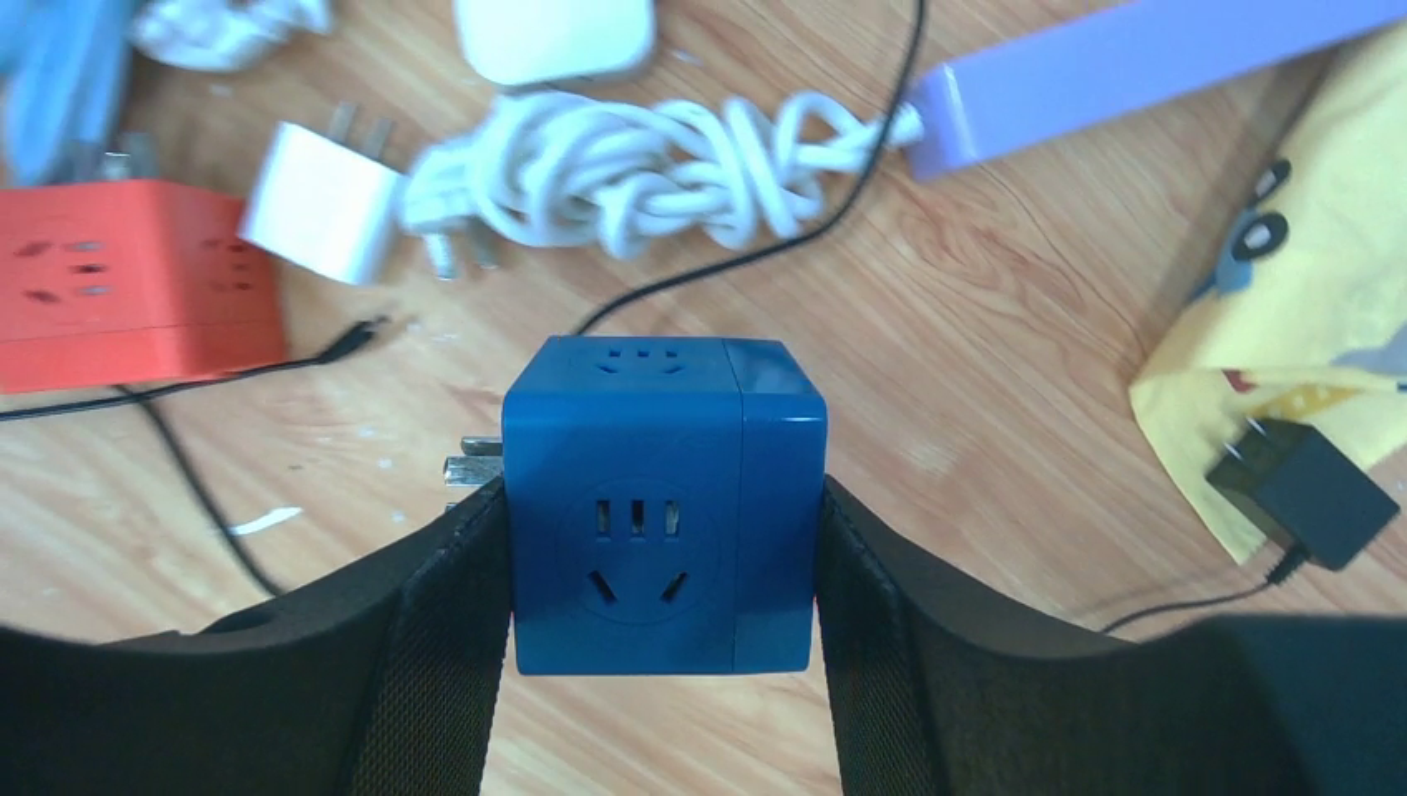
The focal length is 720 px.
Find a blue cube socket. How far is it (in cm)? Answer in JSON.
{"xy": [661, 427], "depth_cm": 12.1}
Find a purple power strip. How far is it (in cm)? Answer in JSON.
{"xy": [1092, 70], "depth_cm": 22.0}
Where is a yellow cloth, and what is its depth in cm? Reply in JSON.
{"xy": [1281, 347], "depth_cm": 24.2}
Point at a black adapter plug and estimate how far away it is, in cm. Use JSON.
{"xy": [1286, 476], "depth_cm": 26.3}
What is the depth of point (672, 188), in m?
0.23
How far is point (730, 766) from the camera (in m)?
0.30
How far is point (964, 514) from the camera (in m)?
0.29
